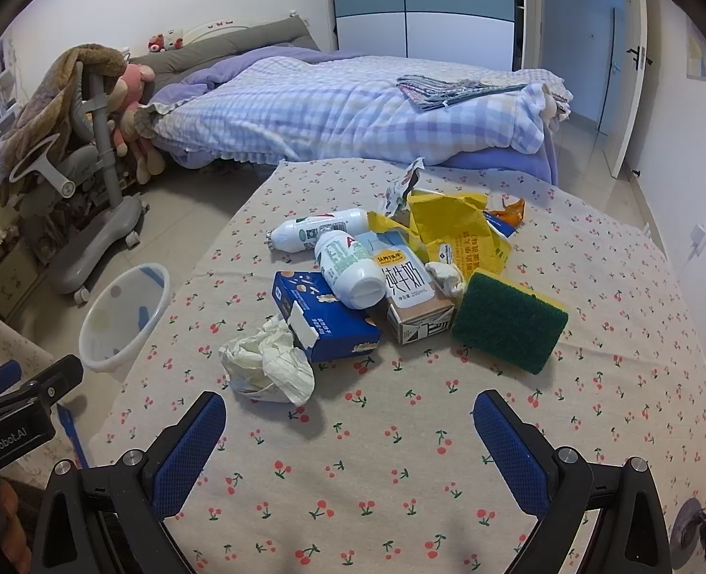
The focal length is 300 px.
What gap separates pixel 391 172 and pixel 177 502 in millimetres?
483

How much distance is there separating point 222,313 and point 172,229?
0.958m

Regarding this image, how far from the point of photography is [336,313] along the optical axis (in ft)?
0.744

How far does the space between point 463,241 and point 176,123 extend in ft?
4.121

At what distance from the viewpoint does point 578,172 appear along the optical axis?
4.137 ft

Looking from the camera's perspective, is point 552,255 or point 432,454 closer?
point 432,454

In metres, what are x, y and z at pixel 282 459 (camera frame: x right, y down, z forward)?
(-0.052, 0.124, 0.186)

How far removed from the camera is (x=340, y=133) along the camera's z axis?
54.3 cm

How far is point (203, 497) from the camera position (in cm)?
16.1

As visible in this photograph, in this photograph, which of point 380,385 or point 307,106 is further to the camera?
point 307,106

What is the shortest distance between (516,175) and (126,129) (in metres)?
1.693

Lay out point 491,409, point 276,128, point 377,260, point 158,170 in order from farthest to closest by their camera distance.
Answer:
point 158,170, point 276,128, point 377,260, point 491,409

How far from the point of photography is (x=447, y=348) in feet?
0.787

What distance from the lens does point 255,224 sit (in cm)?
39.9

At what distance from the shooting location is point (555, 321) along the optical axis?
7.23 inches

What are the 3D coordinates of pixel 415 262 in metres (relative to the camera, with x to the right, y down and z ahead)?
(0.055, -0.022, 0.260)

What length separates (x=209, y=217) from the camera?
3.326 ft

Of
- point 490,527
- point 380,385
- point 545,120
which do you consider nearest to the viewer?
point 490,527

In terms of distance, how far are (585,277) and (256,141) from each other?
0.779 meters

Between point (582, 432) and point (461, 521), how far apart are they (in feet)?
0.427

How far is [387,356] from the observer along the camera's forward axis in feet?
0.790

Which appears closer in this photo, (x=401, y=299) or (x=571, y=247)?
(x=401, y=299)

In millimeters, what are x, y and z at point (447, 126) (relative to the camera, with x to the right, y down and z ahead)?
(140, -242, 384)
